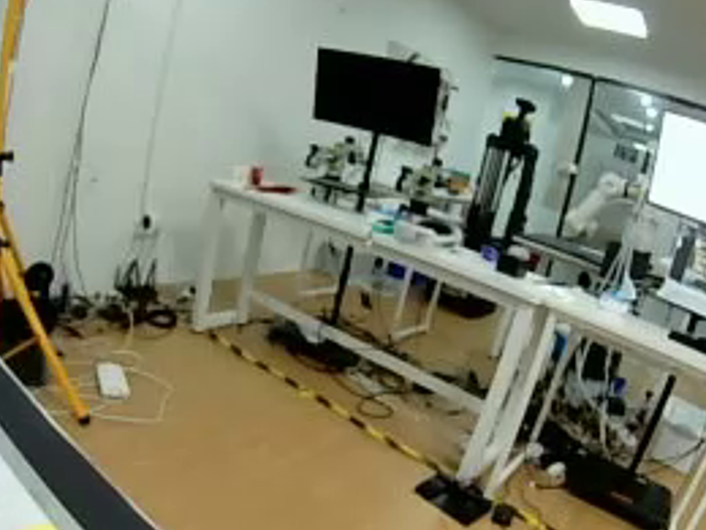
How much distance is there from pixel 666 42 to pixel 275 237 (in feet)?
12.449

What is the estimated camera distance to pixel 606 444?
2.417m

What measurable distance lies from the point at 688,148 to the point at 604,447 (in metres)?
1.384

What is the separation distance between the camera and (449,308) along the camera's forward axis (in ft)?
13.917

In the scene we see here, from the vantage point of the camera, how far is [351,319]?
3343 mm

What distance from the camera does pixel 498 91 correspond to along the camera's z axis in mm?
5901

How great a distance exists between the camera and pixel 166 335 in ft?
8.464

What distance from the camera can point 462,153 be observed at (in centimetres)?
569.6

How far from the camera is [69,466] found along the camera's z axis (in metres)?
0.430

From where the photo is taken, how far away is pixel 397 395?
2.533 m

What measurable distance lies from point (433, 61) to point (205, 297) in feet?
10.662

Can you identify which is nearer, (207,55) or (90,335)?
(90,335)

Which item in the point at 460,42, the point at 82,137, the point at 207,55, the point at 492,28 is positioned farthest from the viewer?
the point at 492,28

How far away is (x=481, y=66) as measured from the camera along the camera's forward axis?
5.582 metres

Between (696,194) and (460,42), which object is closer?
(696,194)

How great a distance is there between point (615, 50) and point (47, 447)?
586.0 centimetres

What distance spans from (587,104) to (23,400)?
5.830 metres

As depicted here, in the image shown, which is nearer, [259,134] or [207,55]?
[207,55]

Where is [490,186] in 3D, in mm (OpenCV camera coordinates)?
(992, -578, 4044)

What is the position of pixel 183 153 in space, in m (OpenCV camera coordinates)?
(-0.941, -0.641, 3.087)

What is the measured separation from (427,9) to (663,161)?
335.3cm

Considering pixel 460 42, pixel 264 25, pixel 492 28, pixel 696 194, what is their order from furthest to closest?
1. pixel 492 28
2. pixel 460 42
3. pixel 264 25
4. pixel 696 194

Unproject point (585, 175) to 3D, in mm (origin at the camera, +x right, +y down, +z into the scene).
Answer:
(2371, -947, 5476)
